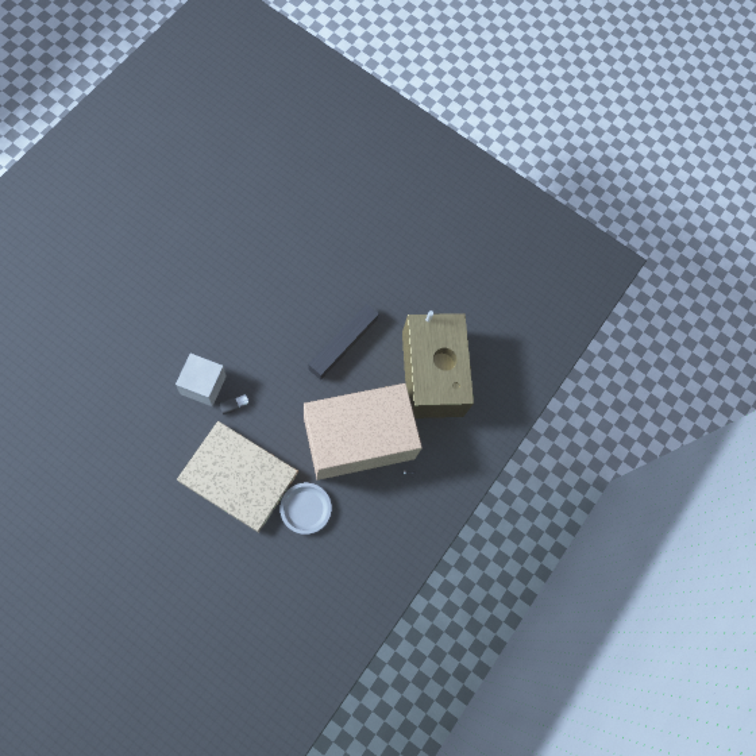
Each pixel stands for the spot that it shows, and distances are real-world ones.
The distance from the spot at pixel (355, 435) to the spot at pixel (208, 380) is 21.5 centimeters.
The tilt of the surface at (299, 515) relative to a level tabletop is 1 deg.
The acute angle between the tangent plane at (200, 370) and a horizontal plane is 0 deg.
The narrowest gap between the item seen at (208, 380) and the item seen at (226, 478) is 2.7 centimeters.
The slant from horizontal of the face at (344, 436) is 0 deg.
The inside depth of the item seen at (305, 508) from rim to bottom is 0.8 centimeters.
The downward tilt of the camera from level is 72 deg.
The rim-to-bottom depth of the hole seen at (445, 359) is 2.3 centimeters.
